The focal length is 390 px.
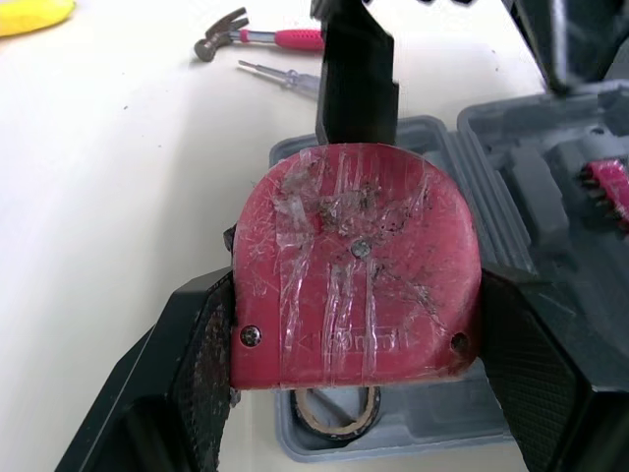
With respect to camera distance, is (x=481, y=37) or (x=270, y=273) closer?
(x=270, y=273)

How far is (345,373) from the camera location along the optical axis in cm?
8.1

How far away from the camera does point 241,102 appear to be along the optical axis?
1.099ft

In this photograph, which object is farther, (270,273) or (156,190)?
(156,190)

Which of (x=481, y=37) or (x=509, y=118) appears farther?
(x=481, y=37)

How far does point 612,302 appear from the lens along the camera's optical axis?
0.595 ft

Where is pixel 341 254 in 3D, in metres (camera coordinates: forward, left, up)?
(0.089, -0.005, -0.004)

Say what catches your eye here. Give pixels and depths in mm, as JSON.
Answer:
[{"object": "red tape measure", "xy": [357, 266], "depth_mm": 88}, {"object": "small screwdriver", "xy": [279, 76], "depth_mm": 338}, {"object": "hammer", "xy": [246, 38], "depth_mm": 374}]

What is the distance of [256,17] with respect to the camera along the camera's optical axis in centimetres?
40.4

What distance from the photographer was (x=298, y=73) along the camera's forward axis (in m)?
0.341

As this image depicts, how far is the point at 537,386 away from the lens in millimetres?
67

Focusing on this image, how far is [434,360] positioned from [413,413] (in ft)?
0.355

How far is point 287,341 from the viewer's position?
8.5 centimetres

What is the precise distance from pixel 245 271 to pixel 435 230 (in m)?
0.045

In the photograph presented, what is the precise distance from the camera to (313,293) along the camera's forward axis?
87 millimetres

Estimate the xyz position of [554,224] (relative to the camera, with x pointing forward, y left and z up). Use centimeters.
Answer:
(20.4, -12.5, 0.7)

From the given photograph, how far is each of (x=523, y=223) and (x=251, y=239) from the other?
0.580 feet

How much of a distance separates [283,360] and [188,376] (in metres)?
0.026
